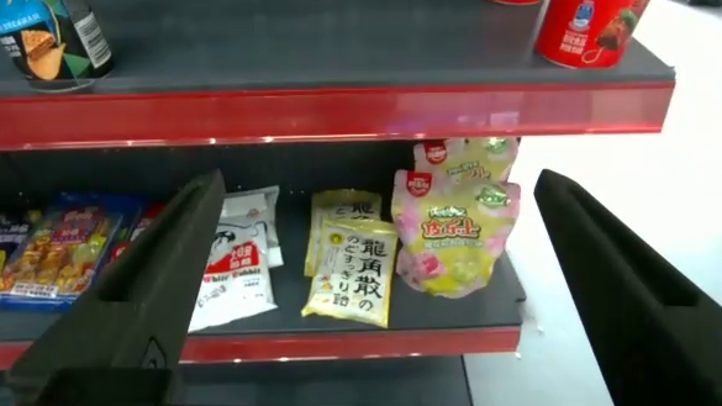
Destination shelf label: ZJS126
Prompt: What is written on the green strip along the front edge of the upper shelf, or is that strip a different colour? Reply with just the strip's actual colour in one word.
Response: Red

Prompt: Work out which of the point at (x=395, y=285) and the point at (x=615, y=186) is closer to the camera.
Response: The point at (x=395, y=285)

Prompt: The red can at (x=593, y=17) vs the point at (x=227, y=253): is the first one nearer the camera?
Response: Yes

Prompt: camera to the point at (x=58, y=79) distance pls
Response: 28.8 cm

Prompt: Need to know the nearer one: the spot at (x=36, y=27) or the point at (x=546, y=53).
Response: The spot at (x=36, y=27)

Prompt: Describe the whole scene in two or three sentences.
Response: Two black gripper fingers reach toward a dark store-style shelf with red front edges. The lower shelf holds several packaged snacks and candies in white, yellow, pink and blue packaging, while parts of cylindrical containers can be seen on the shelf above. A pale floor is visible to the right.

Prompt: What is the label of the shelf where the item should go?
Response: The item should go to the shelf labelled ZJS126.

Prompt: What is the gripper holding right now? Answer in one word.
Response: Nothing

